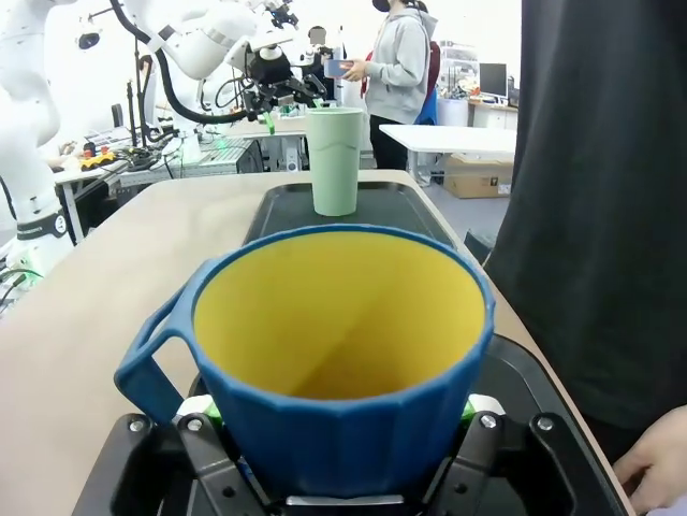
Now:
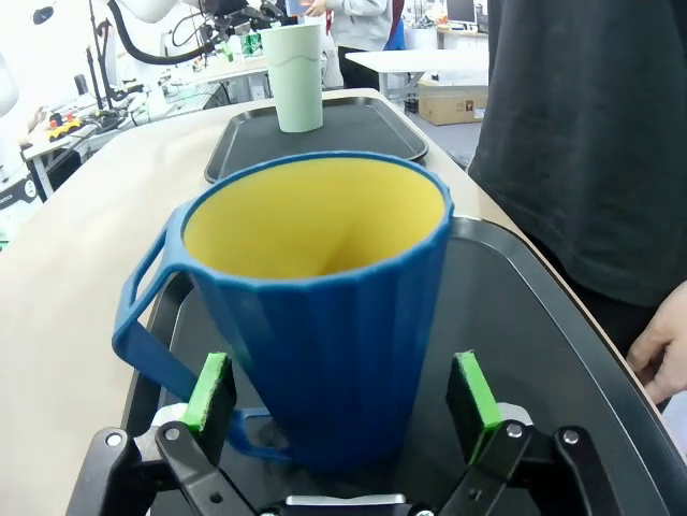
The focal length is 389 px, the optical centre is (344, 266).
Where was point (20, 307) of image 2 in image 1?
[50, 359]
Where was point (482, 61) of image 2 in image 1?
[509, 144]
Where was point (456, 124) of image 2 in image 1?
[480, 198]
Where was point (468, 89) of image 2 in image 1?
[494, 167]
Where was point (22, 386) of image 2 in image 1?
[50, 442]
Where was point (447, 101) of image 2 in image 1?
[472, 177]
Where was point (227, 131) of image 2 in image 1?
[262, 205]
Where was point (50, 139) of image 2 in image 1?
[82, 168]
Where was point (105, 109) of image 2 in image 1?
[139, 146]
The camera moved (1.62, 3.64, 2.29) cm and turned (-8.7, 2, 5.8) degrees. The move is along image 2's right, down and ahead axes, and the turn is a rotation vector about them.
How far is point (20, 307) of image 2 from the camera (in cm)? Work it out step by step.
Same point in image 1: (50, 359)
Lens distortion: too large to triangulate
Depth ≈ 27.8 cm
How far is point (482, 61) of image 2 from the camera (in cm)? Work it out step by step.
Same point in image 1: (509, 144)
Lens distortion: too large to triangulate
Depth ≈ 119.7 cm
